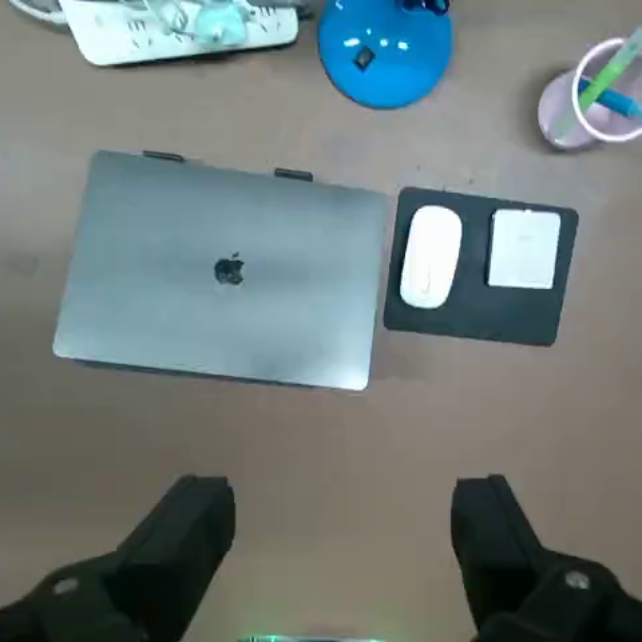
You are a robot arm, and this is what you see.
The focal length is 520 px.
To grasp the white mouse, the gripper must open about 6 cm.
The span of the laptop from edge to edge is 21 cm.
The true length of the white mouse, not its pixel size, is 11 cm.
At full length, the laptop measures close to 30 cm.
